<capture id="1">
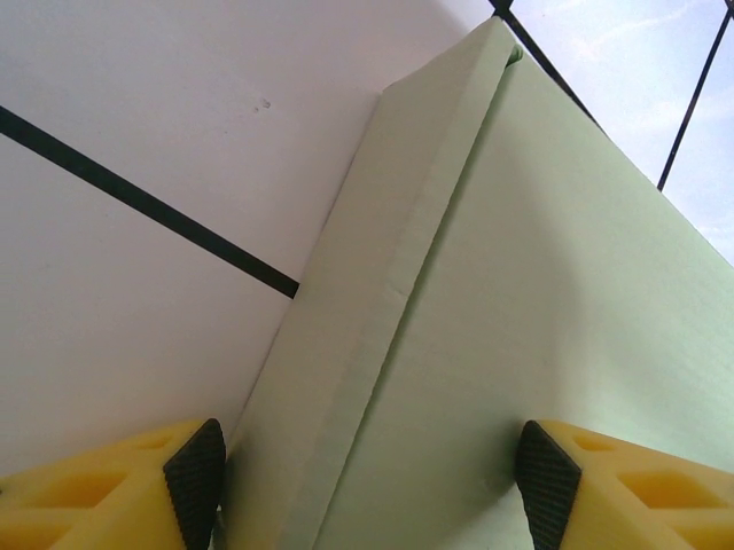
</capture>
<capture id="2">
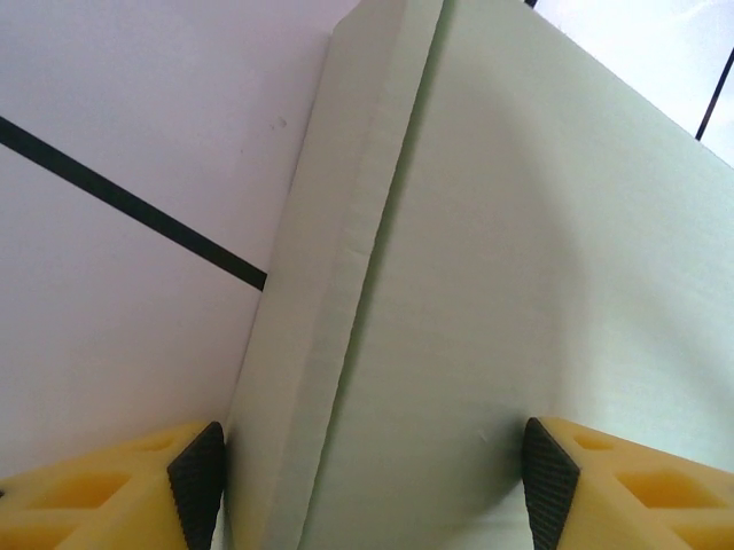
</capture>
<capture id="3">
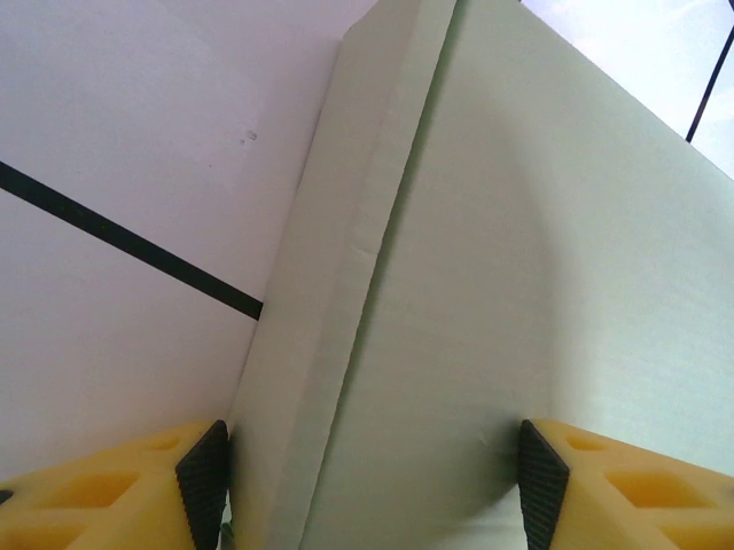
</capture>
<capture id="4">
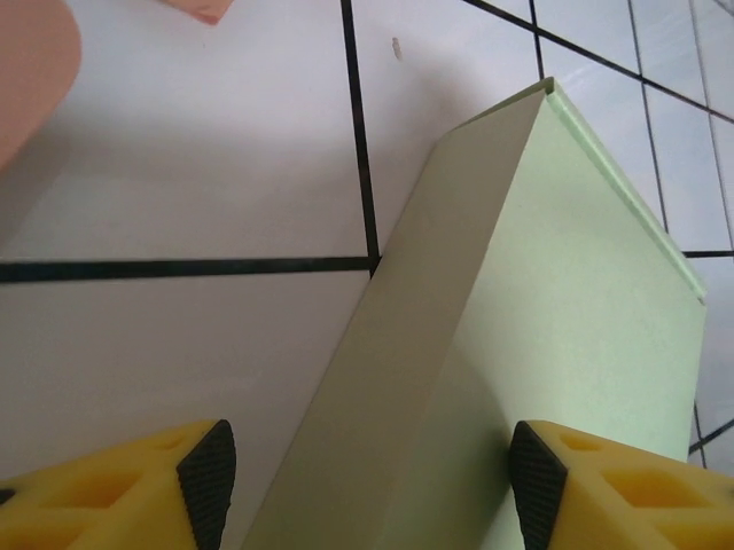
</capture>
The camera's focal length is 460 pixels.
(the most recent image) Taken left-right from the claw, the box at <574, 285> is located 52 millimetres right.
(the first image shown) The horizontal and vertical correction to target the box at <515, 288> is 28 millimetres right and 31 millimetres up.
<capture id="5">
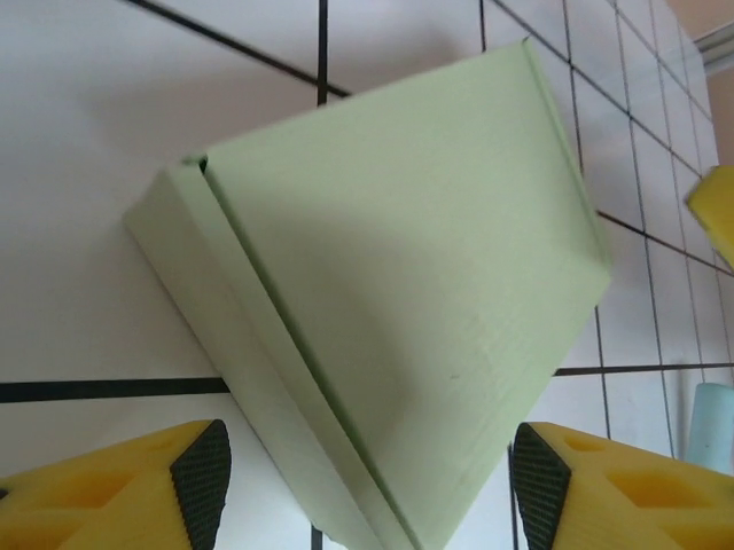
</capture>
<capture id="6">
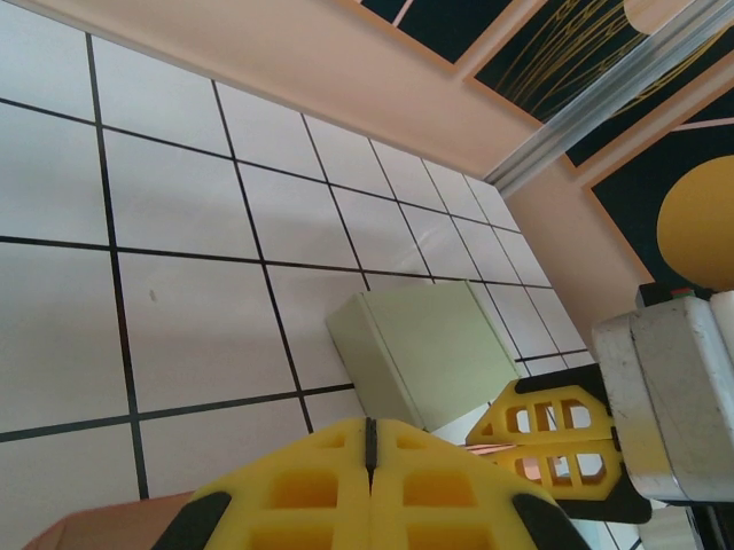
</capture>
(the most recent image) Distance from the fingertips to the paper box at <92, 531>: 158 millimetres.
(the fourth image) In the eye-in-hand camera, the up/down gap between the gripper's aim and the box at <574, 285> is 19 millimetres up.
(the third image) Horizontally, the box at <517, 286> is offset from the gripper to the right.
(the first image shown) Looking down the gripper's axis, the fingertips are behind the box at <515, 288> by 10 millimetres.
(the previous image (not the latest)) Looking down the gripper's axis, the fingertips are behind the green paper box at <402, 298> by 27 millimetres.
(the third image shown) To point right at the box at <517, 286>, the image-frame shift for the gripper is up.
